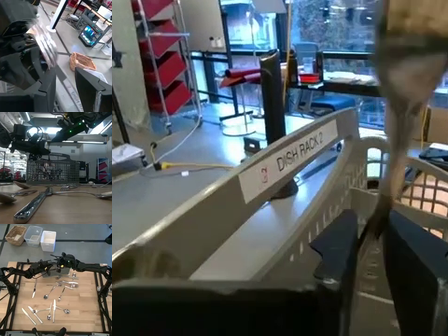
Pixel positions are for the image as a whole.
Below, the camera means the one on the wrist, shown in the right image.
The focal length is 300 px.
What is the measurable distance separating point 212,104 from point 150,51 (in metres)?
1.095

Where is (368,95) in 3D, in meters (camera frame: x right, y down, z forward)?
(0.554, -0.451, 1.822)

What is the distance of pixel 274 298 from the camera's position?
35mm

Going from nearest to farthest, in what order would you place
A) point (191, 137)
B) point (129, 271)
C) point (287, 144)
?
point (129, 271), point (287, 144), point (191, 137)

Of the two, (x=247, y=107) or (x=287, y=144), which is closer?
(x=287, y=144)

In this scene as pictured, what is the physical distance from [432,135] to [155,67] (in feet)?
10.012

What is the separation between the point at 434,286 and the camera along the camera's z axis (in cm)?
5.5

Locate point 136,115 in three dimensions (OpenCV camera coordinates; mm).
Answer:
(-1566, -587, 3688)

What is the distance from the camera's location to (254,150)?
10.073ft

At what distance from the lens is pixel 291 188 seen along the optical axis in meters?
2.312

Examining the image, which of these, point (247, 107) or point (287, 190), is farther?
point (247, 107)

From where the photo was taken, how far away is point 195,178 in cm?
269.9

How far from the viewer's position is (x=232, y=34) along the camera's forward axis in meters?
3.895

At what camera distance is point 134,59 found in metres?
3.435

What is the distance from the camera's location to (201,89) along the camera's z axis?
4.534m

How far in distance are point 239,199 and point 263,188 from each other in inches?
0.55

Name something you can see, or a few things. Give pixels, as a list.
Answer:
- utensil (398,140)

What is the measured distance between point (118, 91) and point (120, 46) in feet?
1.432
